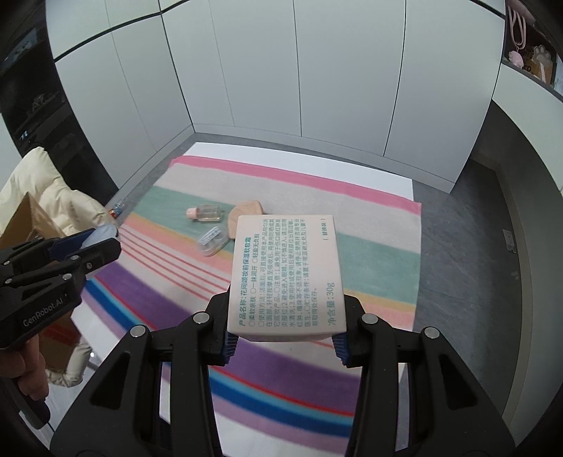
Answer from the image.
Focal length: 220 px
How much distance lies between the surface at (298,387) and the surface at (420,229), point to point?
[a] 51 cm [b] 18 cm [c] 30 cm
c

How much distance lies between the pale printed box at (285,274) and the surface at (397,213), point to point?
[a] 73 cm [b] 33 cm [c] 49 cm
b

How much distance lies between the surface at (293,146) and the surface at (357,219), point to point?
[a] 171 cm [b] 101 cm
b

